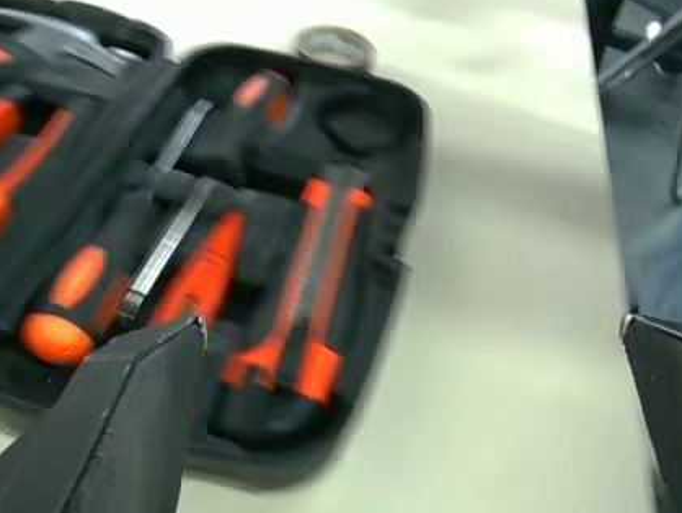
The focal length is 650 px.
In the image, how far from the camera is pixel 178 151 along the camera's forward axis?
0.318 meters

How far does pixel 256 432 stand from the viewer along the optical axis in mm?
217

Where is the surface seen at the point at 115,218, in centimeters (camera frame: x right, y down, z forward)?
(-9.5, -1.6, 27.8)

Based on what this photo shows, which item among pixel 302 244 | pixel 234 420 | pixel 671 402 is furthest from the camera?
pixel 302 244

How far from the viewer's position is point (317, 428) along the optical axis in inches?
8.88

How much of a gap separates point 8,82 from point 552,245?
0.286 m

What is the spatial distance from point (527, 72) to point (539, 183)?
11.7 centimetres

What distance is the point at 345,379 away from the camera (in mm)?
235

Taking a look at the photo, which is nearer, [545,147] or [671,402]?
[671,402]

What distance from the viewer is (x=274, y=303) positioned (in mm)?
259

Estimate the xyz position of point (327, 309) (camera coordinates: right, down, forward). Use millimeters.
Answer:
(-6, 21, 259)

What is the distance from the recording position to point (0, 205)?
0.268 meters

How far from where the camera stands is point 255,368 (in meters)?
0.234

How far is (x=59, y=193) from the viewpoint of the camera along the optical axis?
0.277m

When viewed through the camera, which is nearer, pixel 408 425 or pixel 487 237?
pixel 408 425

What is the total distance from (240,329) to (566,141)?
9.81 inches

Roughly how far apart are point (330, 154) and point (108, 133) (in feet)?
0.346

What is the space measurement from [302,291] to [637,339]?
175mm

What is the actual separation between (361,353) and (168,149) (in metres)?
0.147

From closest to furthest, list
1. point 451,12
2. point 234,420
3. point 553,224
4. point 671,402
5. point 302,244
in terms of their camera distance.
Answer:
1. point 671,402
2. point 234,420
3. point 302,244
4. point 553,224
5. point 451,12

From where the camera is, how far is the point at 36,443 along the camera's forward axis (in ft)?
0.215

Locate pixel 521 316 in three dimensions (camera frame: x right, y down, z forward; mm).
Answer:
(83, 28, 294)

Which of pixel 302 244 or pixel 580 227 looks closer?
pixel 302 244
